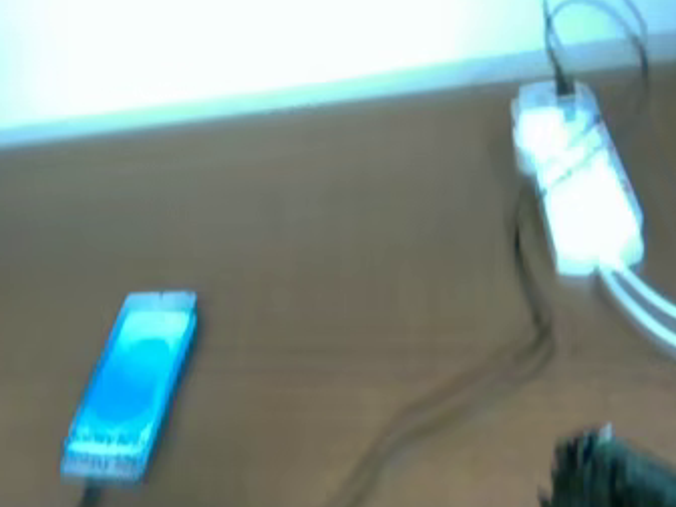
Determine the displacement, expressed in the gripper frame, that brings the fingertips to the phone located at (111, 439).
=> Shift 4.4 inches to the left, 11.3 inches down and 12.2 inches forward.
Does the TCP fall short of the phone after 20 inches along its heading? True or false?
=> false
